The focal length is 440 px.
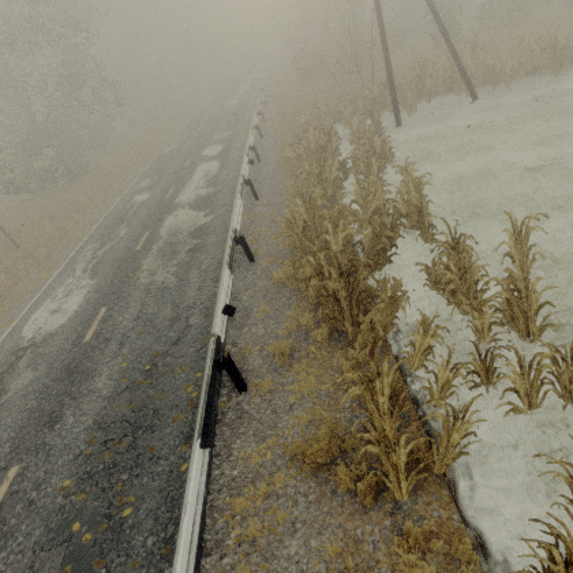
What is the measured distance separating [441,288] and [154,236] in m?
11.5

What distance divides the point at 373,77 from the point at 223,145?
9.97m

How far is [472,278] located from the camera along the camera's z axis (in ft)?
26.0

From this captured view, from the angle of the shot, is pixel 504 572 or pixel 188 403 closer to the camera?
pixel 504 572

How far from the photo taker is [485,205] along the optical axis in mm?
11965

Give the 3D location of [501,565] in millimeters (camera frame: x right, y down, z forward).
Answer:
(2540, 3226, 5328)

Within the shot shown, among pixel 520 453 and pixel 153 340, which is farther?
pixel 153 340

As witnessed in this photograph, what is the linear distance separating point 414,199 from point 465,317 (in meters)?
3.88

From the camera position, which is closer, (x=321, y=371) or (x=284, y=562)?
(x=284, y=562)

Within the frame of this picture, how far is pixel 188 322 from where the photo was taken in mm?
11147

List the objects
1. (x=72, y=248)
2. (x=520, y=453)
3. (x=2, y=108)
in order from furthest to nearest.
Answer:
1. (x=2, y=108)
2. (x=72, y=248)
3. (x=520, y=453)

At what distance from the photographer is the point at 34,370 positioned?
466 inches

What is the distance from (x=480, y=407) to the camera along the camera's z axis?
723cm

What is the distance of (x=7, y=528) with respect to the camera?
793cm

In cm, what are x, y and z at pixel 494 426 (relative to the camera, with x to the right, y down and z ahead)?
(329, 216, 689)

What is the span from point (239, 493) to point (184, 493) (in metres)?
0.86

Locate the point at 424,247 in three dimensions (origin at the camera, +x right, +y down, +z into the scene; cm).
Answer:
(375, -109, 1140)

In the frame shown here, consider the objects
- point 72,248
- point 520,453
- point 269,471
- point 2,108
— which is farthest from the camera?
point 2,108

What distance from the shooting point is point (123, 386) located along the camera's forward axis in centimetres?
991

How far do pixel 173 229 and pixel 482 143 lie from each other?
12.0 metres

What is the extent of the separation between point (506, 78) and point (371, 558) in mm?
20235

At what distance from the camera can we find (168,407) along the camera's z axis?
893cm
